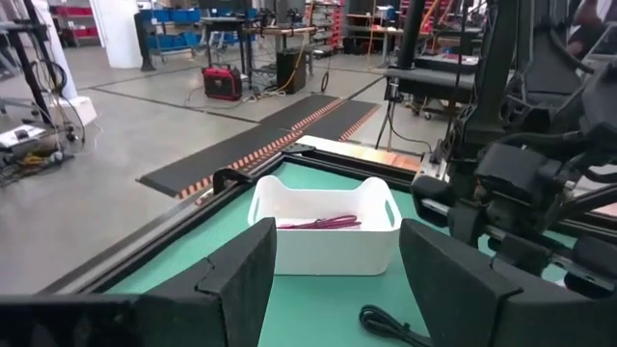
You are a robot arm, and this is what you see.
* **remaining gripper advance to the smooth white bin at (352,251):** 23.8 centimetres
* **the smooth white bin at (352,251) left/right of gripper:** Right
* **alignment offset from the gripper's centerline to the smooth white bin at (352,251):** 4.0 centimetres to the right, 16.5 centimetres down
